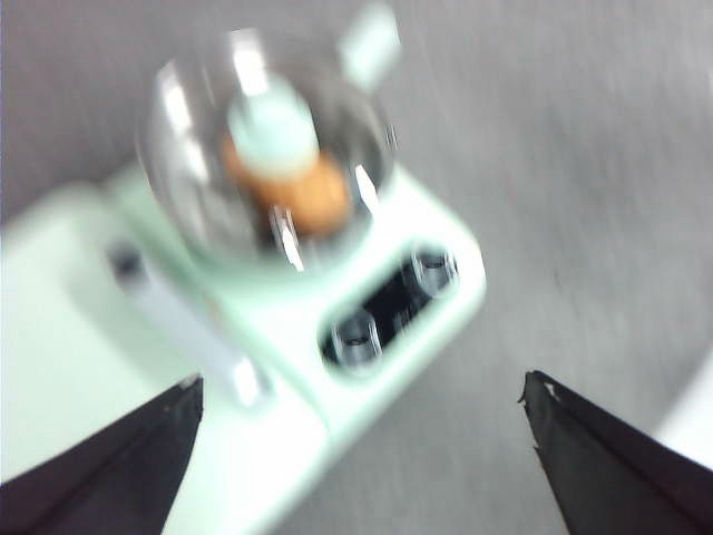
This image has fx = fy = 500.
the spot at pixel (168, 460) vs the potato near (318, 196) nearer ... the spot at pixel (168, 460)
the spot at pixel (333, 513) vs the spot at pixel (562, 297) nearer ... the spot at pixel (333, 513)
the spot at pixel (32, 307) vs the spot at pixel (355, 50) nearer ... the spot at pixel (32, 307)
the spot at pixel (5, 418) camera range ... 30.6 cm
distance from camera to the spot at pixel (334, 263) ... 32.0 cm
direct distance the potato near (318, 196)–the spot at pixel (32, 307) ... 19.7 cm
